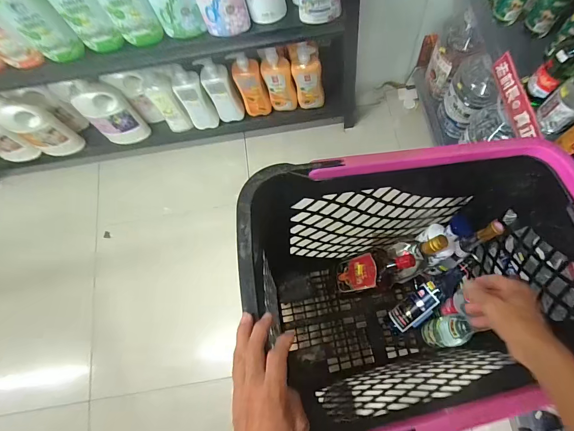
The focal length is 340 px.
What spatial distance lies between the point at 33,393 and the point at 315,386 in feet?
4.76

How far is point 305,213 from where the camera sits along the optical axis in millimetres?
609

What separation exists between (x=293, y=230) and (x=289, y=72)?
64.2 centimetres

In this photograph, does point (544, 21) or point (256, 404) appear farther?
point (544, 21)

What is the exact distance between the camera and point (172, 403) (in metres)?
1.20

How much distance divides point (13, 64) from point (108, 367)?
927mm

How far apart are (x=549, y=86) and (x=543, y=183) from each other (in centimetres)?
25.2

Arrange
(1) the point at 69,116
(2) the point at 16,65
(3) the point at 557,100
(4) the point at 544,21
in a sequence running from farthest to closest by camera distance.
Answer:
(1) the point at 69,116 > (2) the point at 16,65 > (4) the point at 544,21 > (3) the point at 557,100

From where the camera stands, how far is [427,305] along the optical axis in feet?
2.46

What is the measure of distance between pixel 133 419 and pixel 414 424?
107.5 centimetres

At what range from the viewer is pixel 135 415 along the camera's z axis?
1151 millimetres

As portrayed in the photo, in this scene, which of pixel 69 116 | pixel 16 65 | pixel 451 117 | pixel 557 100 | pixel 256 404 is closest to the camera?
pixel 256 404

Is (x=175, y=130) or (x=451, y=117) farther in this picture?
(x=175, y=130)

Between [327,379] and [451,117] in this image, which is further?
[451,117]

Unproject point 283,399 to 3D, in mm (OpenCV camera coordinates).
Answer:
(-2, 185, 345)

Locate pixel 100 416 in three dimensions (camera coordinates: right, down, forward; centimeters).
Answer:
(-59.2, 64.7, 116.6)

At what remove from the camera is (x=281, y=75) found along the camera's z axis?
1.09 meters

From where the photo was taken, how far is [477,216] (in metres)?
0.70

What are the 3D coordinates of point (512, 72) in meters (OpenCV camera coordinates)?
(0.535, -0.338, 0.750)

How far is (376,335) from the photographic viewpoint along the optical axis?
2.681 feet

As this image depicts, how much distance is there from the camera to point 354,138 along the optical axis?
141.7cm

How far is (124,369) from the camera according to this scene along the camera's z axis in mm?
1180

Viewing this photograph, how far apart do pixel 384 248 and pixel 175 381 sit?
887 mm
